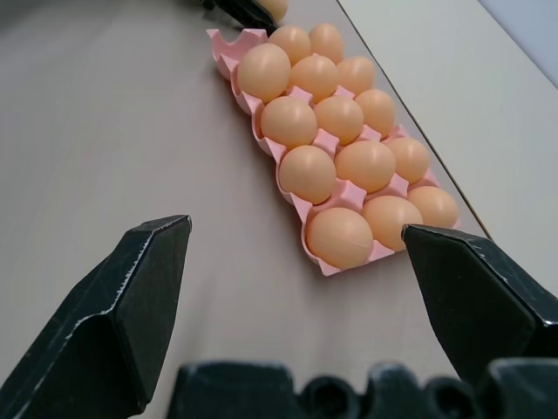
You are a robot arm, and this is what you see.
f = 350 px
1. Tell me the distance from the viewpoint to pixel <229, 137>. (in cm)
27.3 cm.
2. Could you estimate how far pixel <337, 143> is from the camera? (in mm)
257 mm.
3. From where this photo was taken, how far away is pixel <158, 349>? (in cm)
7.3 cm.
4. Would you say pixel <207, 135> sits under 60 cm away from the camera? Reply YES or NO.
YES.
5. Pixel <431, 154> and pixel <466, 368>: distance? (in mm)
313 mm.
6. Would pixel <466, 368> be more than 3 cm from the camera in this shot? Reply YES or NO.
YES.
